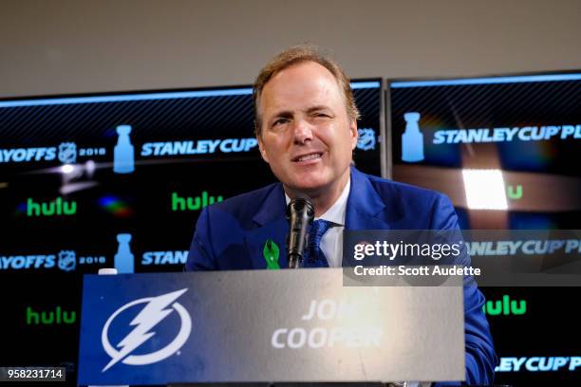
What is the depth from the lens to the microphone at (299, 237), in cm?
153.3
